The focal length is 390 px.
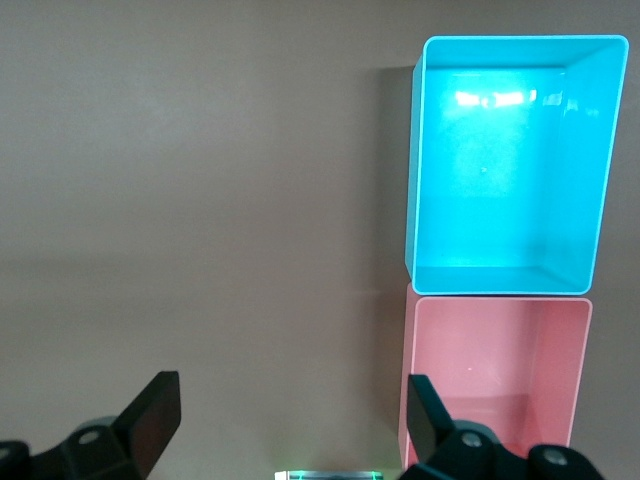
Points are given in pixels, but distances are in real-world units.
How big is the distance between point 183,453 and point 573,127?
828mm

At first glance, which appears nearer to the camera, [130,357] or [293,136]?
[293,136]

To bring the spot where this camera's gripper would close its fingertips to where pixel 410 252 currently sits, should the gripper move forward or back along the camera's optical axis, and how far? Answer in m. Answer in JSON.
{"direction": "forward", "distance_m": 0.378}

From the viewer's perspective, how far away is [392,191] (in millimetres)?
587

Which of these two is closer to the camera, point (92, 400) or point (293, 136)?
point (293, 136)

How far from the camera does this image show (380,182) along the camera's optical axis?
58.5cm

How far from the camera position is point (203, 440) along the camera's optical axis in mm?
691

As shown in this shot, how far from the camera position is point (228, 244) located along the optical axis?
61.0 centimetres

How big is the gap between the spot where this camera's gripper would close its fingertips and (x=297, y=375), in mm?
524

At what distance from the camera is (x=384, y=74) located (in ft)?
1.808

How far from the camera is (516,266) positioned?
61.0cm

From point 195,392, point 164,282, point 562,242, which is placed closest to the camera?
point 562,242

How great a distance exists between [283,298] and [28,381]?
1.565ft

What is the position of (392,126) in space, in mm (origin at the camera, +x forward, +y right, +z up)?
(567, 103, 169)

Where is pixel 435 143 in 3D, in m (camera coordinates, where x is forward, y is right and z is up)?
(0.571, 0.167, 0.145)

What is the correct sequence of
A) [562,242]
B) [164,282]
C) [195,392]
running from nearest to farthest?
[562,242] → [164,282] → [195,392]

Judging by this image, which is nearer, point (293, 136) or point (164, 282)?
point (293, 136)

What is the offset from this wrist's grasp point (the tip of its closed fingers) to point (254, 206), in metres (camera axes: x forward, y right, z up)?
(0.432, -0.094, 0.114)

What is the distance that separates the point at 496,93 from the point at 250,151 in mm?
368

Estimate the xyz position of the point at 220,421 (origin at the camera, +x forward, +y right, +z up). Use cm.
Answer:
(68.1, -18.1, -31.9)

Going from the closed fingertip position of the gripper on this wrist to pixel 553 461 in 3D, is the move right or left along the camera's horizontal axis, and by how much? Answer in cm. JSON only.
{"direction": "right", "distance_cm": 6.7}

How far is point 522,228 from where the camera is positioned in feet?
1.957

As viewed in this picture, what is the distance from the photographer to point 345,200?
592 millimetres

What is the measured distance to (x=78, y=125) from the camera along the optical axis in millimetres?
573

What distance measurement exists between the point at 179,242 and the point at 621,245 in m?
0.694

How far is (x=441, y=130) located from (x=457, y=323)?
1.008ft

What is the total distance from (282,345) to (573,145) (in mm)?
530
